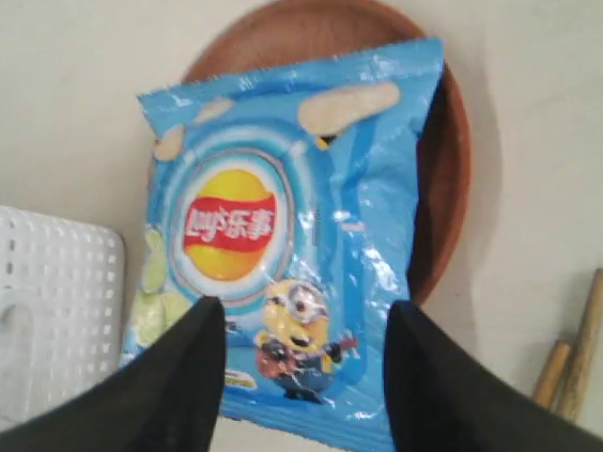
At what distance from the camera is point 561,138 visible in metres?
0.18

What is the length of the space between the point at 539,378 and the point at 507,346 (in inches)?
0.52

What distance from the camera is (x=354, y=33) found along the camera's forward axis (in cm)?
20.0

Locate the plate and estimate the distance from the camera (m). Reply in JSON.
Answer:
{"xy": [314, 22], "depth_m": 0.210}

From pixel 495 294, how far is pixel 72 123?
0.807 ft

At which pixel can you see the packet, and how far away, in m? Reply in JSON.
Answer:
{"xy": [271, 216], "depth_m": 0.166}

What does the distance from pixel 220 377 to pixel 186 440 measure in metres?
0.03

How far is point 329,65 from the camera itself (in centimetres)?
17.3

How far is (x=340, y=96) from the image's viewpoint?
16.7 cm

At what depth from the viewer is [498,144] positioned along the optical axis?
0.612 feet

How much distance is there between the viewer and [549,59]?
18.0 centimetres

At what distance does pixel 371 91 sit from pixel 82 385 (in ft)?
0.65

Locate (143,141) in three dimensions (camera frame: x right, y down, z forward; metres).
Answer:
(-0.082, -0.044, 0.272)

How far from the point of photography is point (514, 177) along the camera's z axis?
0.18 m

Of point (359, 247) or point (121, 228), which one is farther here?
point (121, 228)

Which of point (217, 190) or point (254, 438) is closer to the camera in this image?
point (217, 190)

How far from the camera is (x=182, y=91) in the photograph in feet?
0.66

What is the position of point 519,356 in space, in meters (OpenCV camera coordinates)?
(0.072, 0.043, 0.180)

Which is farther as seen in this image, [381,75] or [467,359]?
[381,75]
